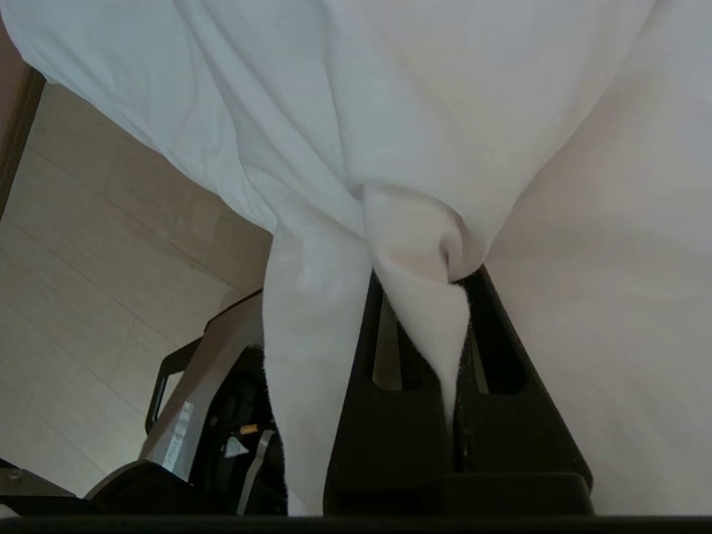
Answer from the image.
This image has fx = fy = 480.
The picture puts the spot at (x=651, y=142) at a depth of 18 centimeters.
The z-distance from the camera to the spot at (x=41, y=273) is 140 centimeters.
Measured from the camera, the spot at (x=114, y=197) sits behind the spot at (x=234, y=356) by 44 centimeters.
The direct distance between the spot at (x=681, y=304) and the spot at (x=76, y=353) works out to 151 centimeters.
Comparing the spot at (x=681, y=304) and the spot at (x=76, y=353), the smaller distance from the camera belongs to the spot at (x=681, y=304).
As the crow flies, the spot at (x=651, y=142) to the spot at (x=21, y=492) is 51 centimeters.
